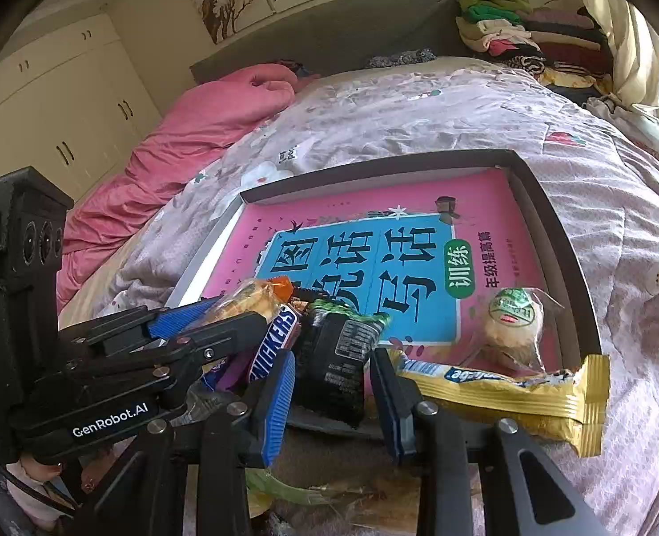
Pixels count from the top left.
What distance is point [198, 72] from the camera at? It's roughly 171.4 cm from the lens.
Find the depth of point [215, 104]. It's about 62.3 cm away.
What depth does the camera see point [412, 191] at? The camera is 23.8 cm from point [412, 191].
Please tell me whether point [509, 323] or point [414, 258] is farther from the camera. Point [414, 258] is more distant.
